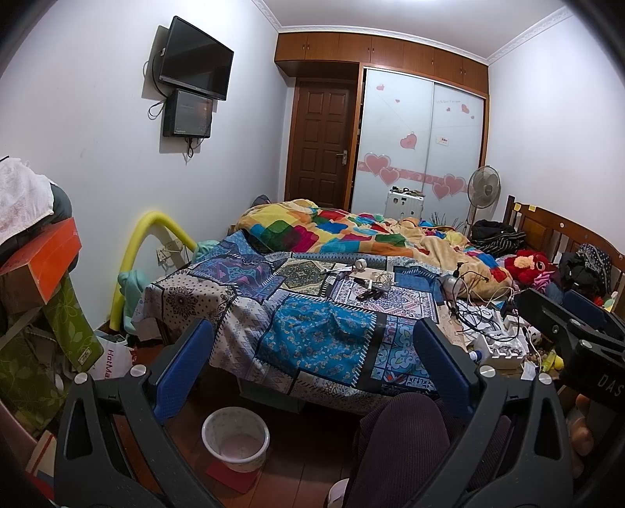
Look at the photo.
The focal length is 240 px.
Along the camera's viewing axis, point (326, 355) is 53.3cm out.
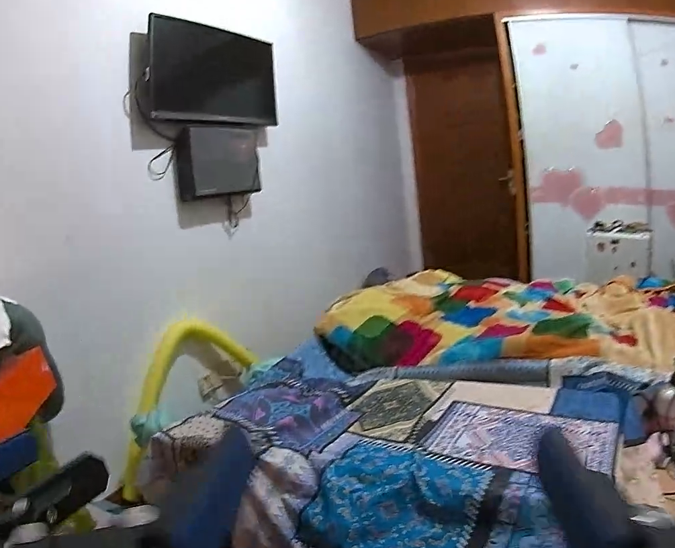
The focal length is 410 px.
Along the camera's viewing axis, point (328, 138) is 236.1cm out.
